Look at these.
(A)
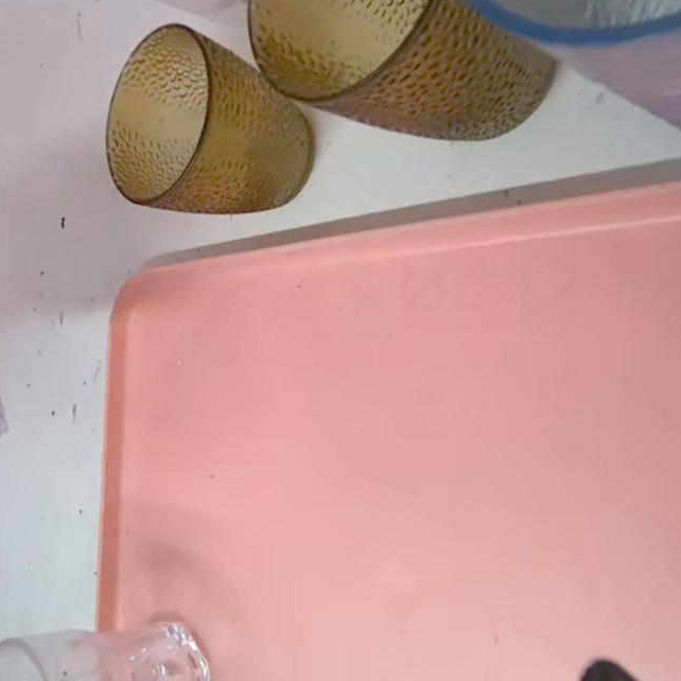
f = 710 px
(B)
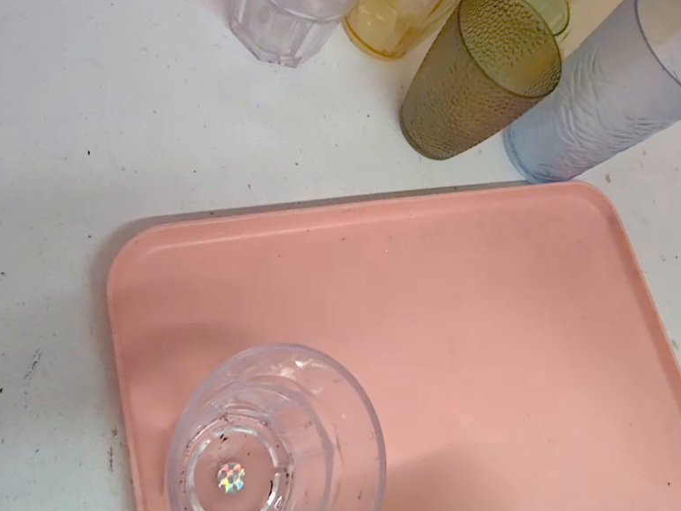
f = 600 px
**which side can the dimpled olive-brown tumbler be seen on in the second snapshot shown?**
right

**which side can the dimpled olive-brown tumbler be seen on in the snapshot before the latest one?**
left

